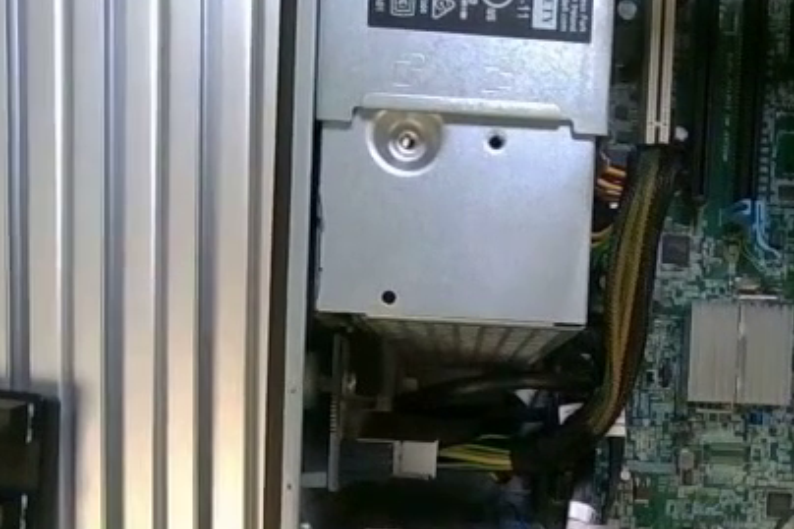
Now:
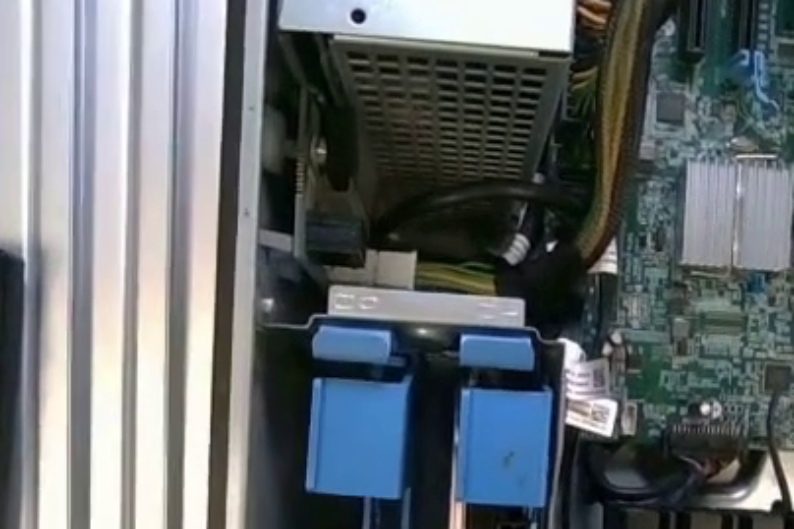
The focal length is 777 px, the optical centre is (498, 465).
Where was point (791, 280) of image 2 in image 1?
[791, 411]
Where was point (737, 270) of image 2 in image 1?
[740, 405]
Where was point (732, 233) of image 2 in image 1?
[735, 371]
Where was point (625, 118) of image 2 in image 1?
[633, 312]
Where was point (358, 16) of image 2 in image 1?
[389, 297]
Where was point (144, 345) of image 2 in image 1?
[174, 474]
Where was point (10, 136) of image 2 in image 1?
[44, 279]
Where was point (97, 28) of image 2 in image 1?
[125, 174]
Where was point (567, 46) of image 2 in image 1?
[581, 318]
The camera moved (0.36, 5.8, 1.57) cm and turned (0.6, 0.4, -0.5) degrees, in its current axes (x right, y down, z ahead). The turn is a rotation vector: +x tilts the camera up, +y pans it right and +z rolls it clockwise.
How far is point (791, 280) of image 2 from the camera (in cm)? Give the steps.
Match in image 1: (791, 411)
Lens distortion: small
Corrected for the turn = (791, 411) rotated by (-0.6, -0.4, 0.5) degrees = (785, 422)
Shift in y = 422 - 280 = 142 px
Pixels from centre = 422 - 465 = -43 px
Depth = (focal length * move down - pixels from centre * move ahead) / shift = (777 * 5.8 - (-43) * 1.57) / 142 = (4506.6 - (-67.51)) / 142 = 4574.11 / 142 = 32.2 cm
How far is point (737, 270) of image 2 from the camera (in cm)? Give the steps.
Match in image 1: (740, 405)
Lens distortion: small
Corrected for the turn = (740, 405) rotated by (-0.6, -0.4, 0.5) degrees = (734, 415)
Shift in y = 415 - 270 = 145 px
Pixels from centre = 415 - 465 = -50 px
Depth = (focal length * move down - pixels from centre * move ahead) / shift = (777 * 5.8 - (-50) * 1.57) / 145 = (4506.6 - (-78.5)) / 145 = 4585.1 / 145 = 31.6 cm
